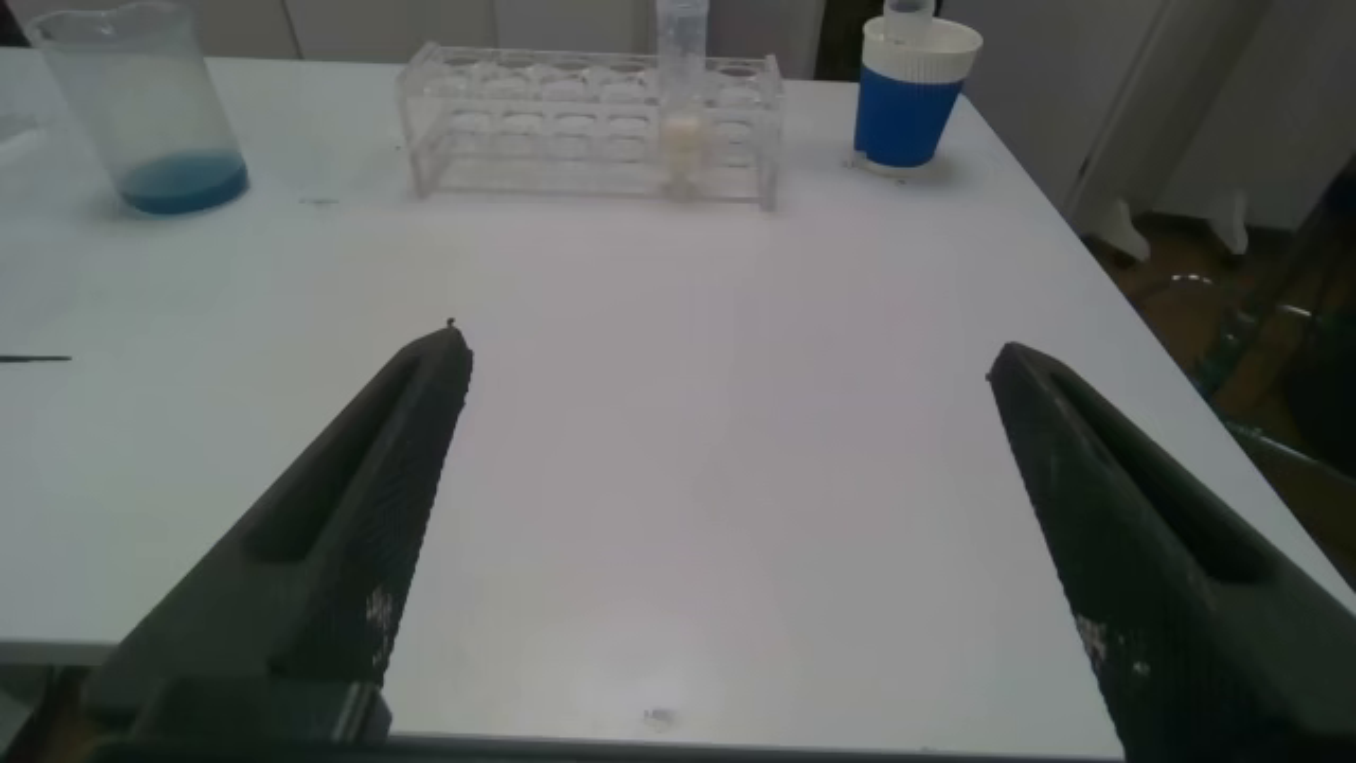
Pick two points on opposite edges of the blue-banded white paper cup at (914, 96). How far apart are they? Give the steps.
Real span: about 6.1 cm
Endpoints: (861, 91), (954, 100)
Span in the image = sqrt((954 - 861)^2 + (100 - 91)^2) = 93 px
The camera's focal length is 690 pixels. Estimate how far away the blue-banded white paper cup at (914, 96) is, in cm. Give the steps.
Depth = focal length * real span / span in the image = 690 * 6.1 / 93 = 45.3 cm
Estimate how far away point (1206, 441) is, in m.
0.310
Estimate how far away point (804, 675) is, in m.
0.227
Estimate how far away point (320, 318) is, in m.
0.360
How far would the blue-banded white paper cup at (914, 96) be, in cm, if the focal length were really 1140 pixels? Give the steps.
Depth = focal length * real span / span in the image = 1140 * 6.1 / 93 = 74.8 cm
